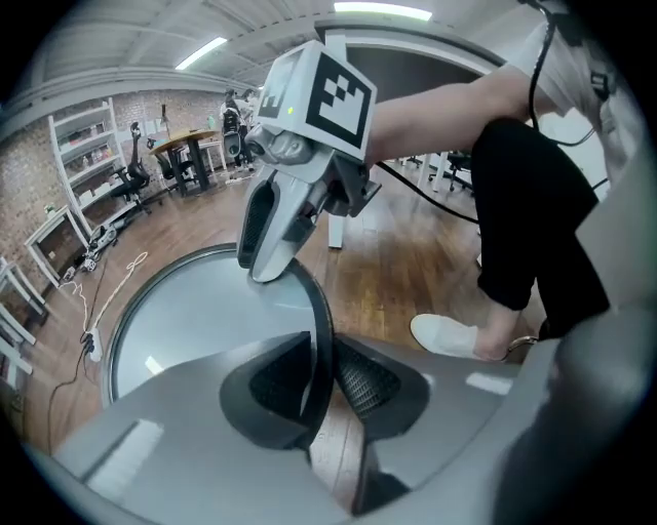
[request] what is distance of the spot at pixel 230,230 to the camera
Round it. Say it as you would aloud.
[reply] seventy-six centimetres
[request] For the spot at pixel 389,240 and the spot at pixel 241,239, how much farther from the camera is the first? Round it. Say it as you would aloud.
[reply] forty-four centimetres
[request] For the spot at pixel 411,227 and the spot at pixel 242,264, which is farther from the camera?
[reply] the spot at pixel 411,227
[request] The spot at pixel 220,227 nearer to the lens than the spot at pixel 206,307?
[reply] no
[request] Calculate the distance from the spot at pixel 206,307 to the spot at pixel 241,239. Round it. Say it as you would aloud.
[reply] eight centimetres
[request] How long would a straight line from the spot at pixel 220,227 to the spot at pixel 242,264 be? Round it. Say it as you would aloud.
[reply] eighty-six centimetres
